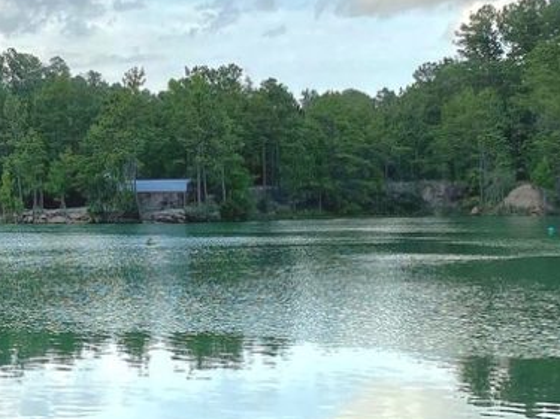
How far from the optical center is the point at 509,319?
21.8 meters

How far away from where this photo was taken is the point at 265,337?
19630 millimetres

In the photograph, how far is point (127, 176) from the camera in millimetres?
76586

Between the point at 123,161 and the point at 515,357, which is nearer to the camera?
the point at 515,357

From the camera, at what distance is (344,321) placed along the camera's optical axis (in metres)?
21.8

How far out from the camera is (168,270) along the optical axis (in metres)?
34.7

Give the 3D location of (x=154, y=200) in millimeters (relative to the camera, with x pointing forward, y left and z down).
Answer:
(77795, 10590, -755)

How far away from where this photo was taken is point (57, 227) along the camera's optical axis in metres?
71.4

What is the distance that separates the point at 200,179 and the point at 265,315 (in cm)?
5675

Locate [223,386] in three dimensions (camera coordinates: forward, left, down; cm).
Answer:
(1481, 91, 283)

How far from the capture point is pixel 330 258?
38.6 m

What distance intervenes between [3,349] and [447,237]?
37.5 m

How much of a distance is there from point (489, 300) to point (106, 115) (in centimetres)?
5759

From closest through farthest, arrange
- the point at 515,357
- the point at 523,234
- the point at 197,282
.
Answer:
the point at 515,357 → the point at 197,282 → the point at 523,234

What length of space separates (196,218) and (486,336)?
57525 mm

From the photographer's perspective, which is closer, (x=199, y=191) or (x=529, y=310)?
(x=529, y=310)

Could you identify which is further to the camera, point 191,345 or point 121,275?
point 121,275

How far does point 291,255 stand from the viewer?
40.4m

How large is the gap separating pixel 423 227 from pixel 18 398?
53506 millimetres

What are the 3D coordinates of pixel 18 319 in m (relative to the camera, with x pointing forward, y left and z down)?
(21.96, 6.27, 2.66)

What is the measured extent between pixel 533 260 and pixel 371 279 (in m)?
9.97

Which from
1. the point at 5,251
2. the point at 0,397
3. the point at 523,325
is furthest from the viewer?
the point at 5,251

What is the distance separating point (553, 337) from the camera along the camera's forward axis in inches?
765
